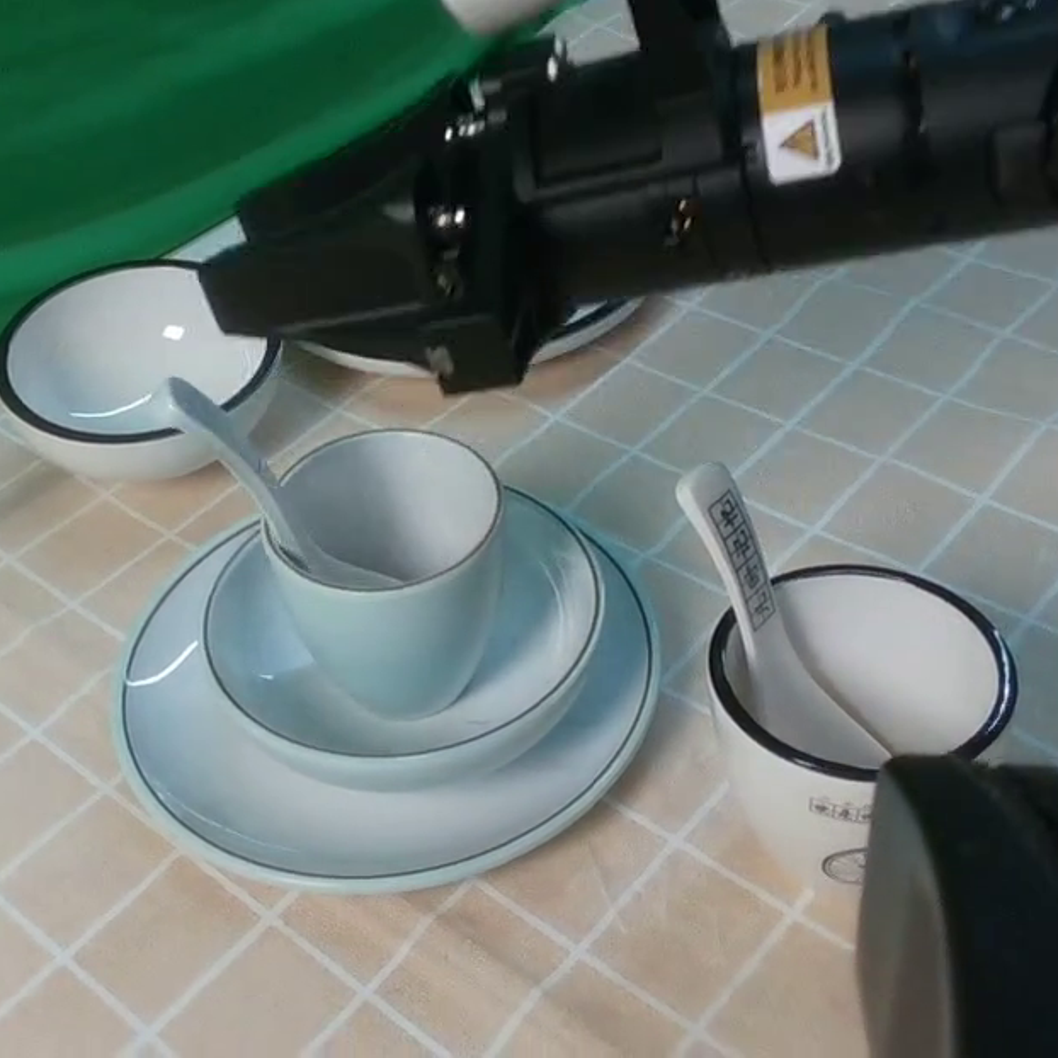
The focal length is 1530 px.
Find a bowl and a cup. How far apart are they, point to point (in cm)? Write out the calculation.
Bowl: at (111, 332), depth: about 63.8 cm
Cup: at (392, 490), depth: about 48.7 cm
Gap across the image: about 13.4 cm
Depth gap = 63.8 - 48.7 = 15.1 cm
Straight-line distance = sqrt(gap across the image^2 + depth gap^2) = sqrt(13.4^2 + 15.1^2) = 20.2 cm
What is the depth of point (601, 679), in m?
0.493
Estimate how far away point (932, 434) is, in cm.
59.3
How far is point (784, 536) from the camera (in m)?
0.559
